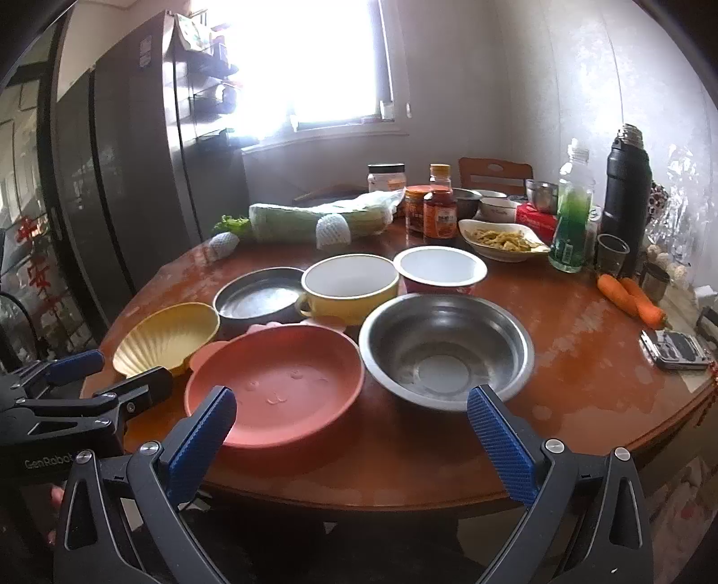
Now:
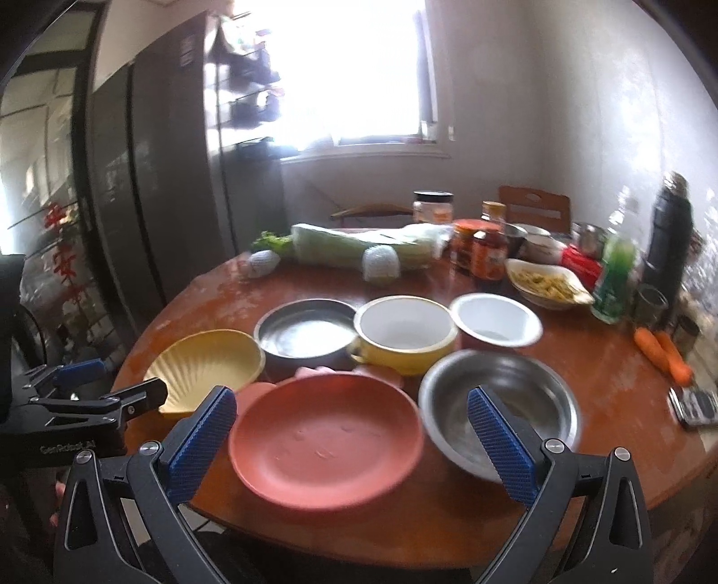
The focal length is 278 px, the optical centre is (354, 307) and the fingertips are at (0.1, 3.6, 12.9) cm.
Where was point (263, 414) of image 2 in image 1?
[217, 369]
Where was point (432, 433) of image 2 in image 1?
[369, 365]
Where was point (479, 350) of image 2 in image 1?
[423, 293]
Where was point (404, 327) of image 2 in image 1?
[349, 280]
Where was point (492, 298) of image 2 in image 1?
[438, 249]
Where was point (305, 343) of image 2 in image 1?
[259, 306]
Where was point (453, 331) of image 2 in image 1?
[397, 279]
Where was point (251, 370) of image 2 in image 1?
[209, 334]
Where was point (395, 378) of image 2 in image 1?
[339, 325]
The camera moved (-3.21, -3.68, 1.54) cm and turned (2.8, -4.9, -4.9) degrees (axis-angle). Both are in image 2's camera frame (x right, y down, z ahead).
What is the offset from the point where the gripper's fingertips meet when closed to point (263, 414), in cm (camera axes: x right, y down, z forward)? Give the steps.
In image 1: (217, 369)
Lens distortion: too large to triangulate
Depth by eye ≈ 22.7 cm
Right of the camera ≈ -8.2 cm
Down from the camera ≈ 9.7 cm
From the fingertips = (right, down, depth) - fingertips = (-8.2, 9.7, 22.7) - (0.1, 3.6, 12.9) = (-8.3, 6.1, 9.8) cm
Is that point where the fingertips would close? no
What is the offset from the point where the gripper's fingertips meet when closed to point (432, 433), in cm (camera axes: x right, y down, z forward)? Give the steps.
In image 1: (369, 365)
Lens distortion: too large to triangulate
Depth by eye ≈ 17.8 cm
Right of the camera ≈ 5.5 cm
Down from the camera ≈ 9.0 cm
From the fingertips = (right, down, depth) - fingertips = (5.5, 9.0, 17.8) - (0.1, 3.6, 12.9) = (5.4, 5.4, 4.9) cm
Is that point where the fingertips would close? no
